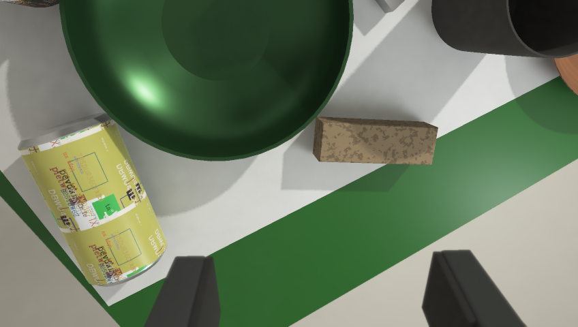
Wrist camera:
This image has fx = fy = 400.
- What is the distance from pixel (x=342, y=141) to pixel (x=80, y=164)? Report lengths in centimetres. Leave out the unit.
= 19.7
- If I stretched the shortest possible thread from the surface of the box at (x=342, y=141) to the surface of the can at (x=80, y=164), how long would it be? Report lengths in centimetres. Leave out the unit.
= 14.2
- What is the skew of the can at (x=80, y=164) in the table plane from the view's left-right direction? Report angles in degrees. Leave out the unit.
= 74
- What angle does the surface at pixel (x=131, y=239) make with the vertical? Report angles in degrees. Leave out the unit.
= 52
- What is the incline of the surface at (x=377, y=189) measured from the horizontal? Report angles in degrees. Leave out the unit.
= 0
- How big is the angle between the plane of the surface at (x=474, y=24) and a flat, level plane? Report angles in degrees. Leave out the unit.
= 89
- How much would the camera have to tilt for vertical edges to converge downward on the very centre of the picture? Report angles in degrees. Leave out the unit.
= 19
